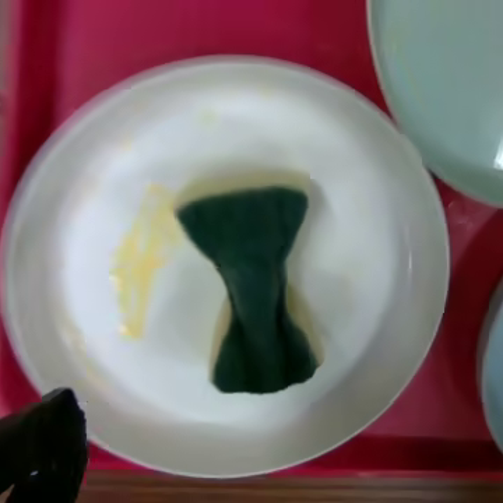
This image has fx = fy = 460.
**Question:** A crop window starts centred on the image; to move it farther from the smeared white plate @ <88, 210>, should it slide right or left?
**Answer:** right

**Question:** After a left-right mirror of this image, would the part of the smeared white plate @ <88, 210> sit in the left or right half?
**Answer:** right

